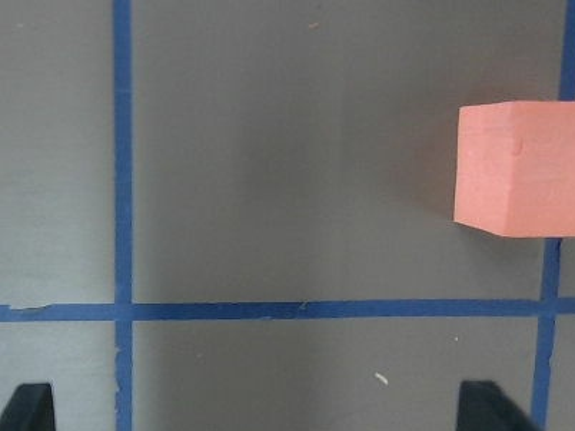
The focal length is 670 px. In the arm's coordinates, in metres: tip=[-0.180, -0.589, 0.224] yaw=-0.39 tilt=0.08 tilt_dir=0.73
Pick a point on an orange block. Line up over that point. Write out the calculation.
Orange block: at (542, 165)
Spot straight below the gripper: (222, 254)
Gap right in the picture: about 0.147 m
Gap up in the picture: about 0.050 m
Picture right, in the arm's axes = (cos(yaw), sin(yaw)) = (cos(-0.39), sin(-0.39)) = (0.925, -0.380)
Picture up, in the arm's axes = (-sin(yaw), cos(yaw)) = (0.380, 0.925)
Move = gap right * picture right + gap up * picture up = 0.147 * (0.925, -0.380) + 0.050 * (0.380, 0.925) = (0.155, -0.010) m
New position = tip + move = (-0.180, -0.589) + (0.155, -0.010) = (-0.025, -0.599) m
Length of the move = sqrt(0.155^2 + (-0.010)^2) = 0.155 m
Lined up to begin with (within 0.02 m)? 0.155 >= 0.02, so no
